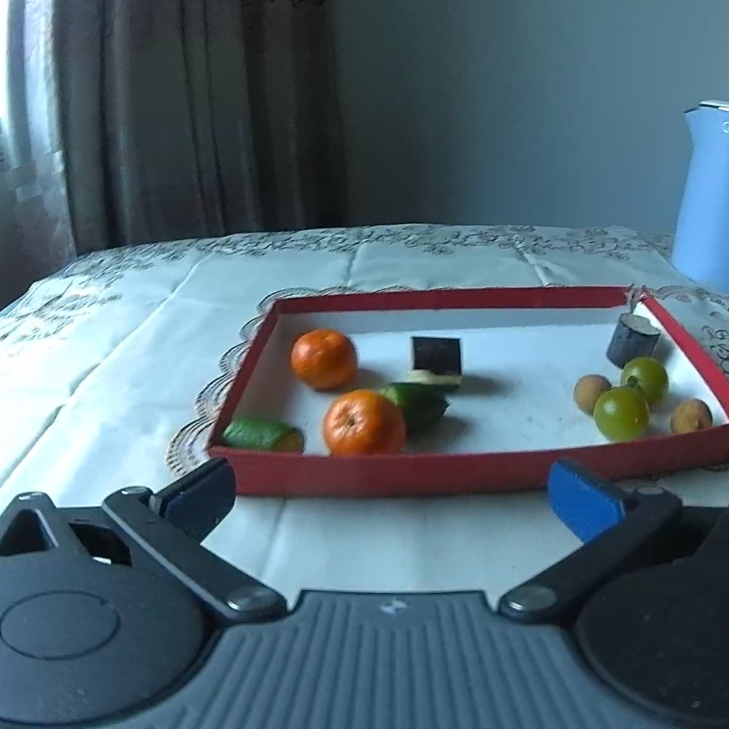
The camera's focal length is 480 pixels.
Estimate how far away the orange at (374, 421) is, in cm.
24.9
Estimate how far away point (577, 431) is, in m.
0.276
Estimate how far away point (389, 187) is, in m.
1.294
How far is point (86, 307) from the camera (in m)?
0.466
